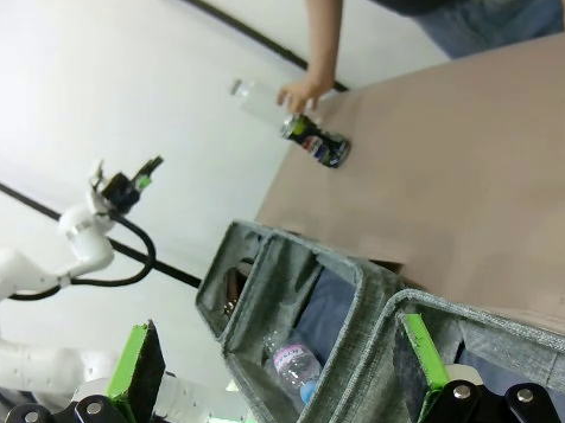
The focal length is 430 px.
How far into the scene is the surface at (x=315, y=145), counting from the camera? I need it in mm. Roughly 810 millimeters.
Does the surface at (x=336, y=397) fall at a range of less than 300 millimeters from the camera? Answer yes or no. no
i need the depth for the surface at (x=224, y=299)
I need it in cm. Around 92.5 centimeters.
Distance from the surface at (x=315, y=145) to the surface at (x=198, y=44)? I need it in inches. roughly 44.2 inches
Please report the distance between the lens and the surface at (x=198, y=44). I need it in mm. 1684 millimeters from the camera.
